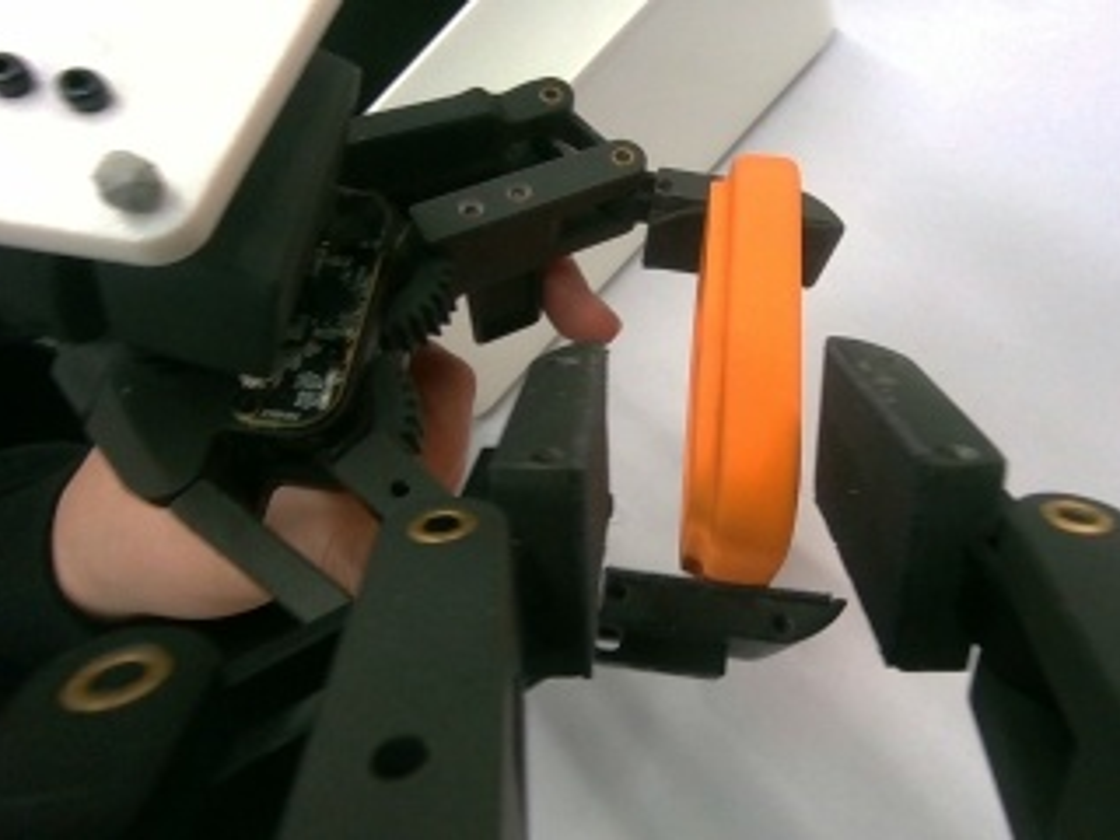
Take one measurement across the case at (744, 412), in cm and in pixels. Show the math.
Real size ≈ 7.2 cm
Edge pixels: (736, 583), (758, 156)
Apparent size = √((758 − 736)² + (583 − 156)²) = 428 px
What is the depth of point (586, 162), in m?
0.159
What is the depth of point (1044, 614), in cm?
6.4
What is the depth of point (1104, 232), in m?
0.272
